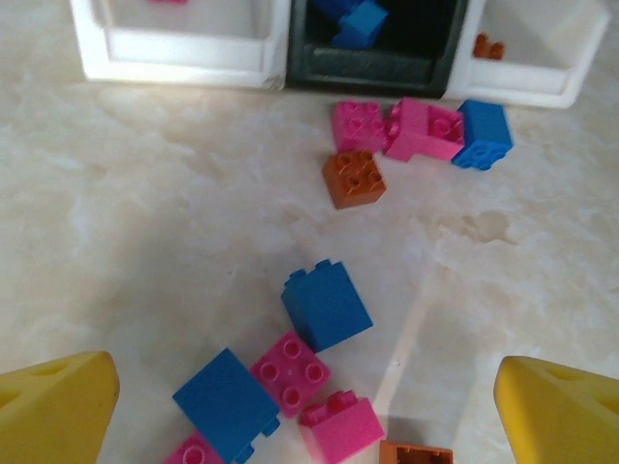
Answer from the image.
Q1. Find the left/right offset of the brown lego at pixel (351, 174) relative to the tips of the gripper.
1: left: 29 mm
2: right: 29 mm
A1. 2: right: 29 mm

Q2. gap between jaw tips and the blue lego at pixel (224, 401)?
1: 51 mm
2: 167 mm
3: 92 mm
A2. 3: 92 mm

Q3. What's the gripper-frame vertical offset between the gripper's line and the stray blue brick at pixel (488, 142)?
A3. Up: 13 mm

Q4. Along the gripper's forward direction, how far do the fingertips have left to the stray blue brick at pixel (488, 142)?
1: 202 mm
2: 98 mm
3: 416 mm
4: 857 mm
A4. 1: 202 mm

